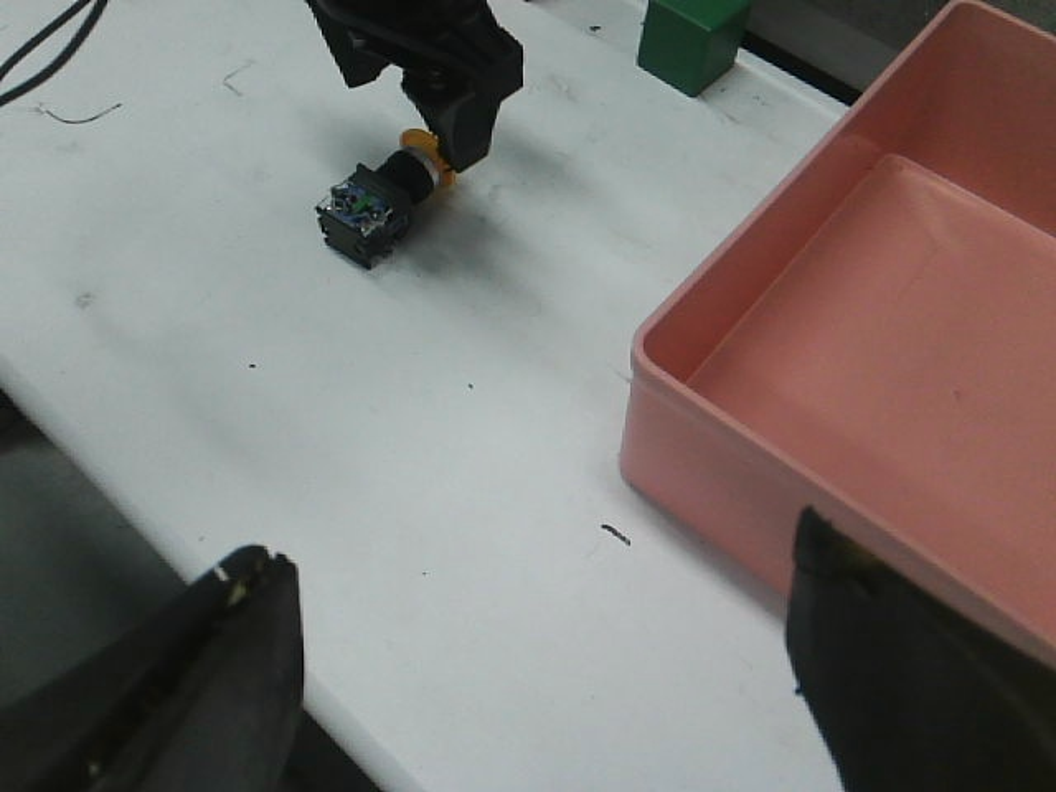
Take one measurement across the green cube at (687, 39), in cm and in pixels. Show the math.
Actual size ≈ 6.0 cm
Endpoints: (644, 29), (734, 51)
Apparent size = √((734 − 644)² + (51 − 29)²) = 93 px
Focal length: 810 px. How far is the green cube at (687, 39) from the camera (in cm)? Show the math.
Distance = focal length × actual size / apparent size = 810 × 6.0 / 93 = 52.3 cm
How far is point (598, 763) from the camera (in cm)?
31.5
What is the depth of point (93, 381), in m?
0.388
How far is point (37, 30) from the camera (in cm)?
51.9
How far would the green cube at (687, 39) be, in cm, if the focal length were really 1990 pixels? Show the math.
Distance = focal length × actual size / apparent size = 1990 × 6.0 / 93 = 128.4 cm
